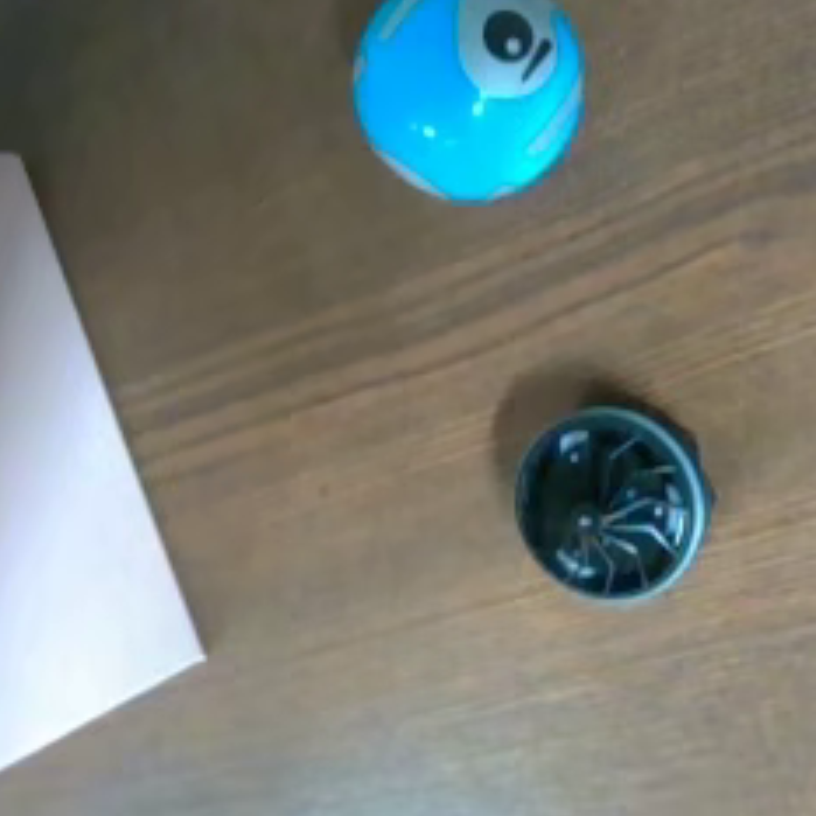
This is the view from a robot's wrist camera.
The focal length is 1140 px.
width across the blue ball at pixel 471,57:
5.7 centimetres
